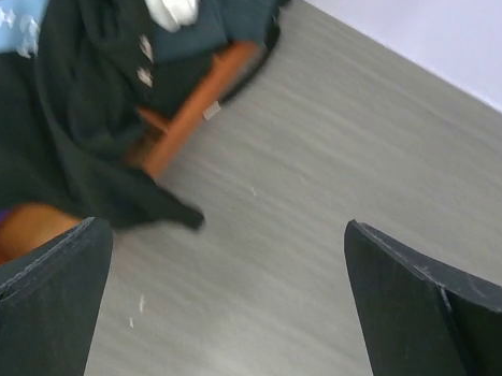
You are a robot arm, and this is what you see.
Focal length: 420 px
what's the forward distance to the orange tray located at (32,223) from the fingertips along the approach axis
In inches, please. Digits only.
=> 5.0
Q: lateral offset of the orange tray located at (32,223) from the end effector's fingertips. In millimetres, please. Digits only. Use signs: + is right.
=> -176
